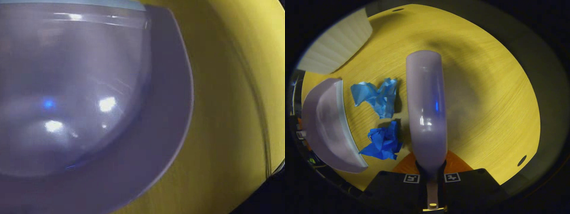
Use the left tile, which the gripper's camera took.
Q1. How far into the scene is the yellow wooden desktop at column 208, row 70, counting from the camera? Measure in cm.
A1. Approximately 26.6 centimeters.

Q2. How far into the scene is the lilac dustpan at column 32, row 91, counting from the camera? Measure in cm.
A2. Approximately 13.8 centimeters.

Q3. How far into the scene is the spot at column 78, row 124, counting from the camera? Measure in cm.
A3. Approximately 15.2 centimeters.

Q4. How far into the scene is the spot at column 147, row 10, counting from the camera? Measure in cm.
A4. Approximately 17.1 centimeters.

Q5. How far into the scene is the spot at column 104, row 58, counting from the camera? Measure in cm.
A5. Approximately 16.1 centimeters.

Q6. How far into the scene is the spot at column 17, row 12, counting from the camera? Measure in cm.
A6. Approximately 12.3 centimeters.

